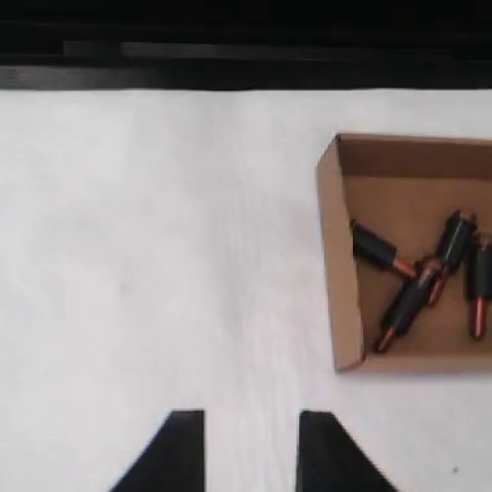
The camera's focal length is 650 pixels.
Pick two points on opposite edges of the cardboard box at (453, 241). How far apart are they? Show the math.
Real span: about 14.8 cm
Opposite edges: (449, 139), (460, 369)
Span in pixels = sqrt((460 - 449)^2 + (369 - 139)^2) = 230 px
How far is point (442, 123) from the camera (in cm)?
49.2
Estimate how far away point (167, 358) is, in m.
0.397
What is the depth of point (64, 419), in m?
0.375
